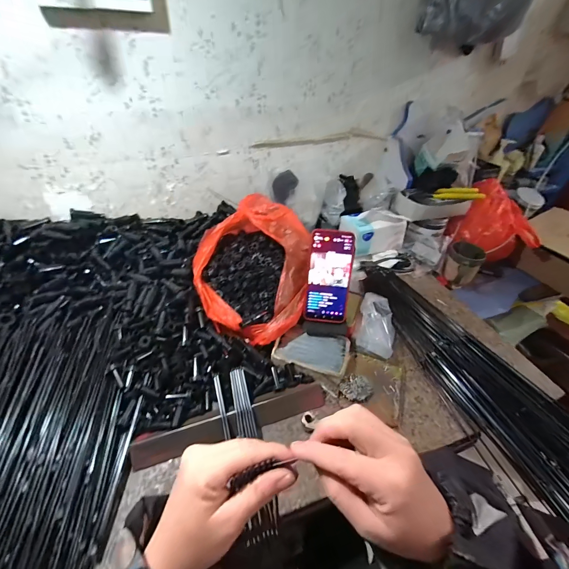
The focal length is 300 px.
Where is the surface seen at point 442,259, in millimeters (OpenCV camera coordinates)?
(424, -68, 795)

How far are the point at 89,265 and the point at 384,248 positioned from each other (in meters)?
0.700

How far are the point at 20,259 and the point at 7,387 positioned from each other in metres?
0.297

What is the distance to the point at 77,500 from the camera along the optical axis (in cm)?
35.2

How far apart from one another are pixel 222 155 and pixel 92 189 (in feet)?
0.993

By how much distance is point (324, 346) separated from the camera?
0.539 meters

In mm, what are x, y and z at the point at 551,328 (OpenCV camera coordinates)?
(1033, 172, 1147)

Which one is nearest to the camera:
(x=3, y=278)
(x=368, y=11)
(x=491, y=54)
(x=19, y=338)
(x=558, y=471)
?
(x=558, y=471)

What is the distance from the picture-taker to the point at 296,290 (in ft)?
1.767

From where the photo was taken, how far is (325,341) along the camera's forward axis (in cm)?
54.1

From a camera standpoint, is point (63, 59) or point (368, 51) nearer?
point (63, 59)

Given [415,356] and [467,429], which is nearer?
[467,429]

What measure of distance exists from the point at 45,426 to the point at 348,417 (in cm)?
41.1

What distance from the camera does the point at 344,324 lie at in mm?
549

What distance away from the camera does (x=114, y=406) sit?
42.9cm

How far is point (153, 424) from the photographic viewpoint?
0.426m

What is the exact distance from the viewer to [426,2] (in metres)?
0.639

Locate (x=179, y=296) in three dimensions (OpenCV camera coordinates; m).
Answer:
(-0.182, 0.021, 0.513)

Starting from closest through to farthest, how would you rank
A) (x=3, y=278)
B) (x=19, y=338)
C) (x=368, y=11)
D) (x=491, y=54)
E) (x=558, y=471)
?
(x=558, y=471) < (x=19, y=338) < (x=3, y=278) < (x=368, y=11) < (x=491, y=54)

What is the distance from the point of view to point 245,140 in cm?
70.4

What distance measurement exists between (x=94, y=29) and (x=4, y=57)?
0.496ft

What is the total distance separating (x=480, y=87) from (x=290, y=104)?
1.907ft

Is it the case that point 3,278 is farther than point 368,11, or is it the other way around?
point 368,11
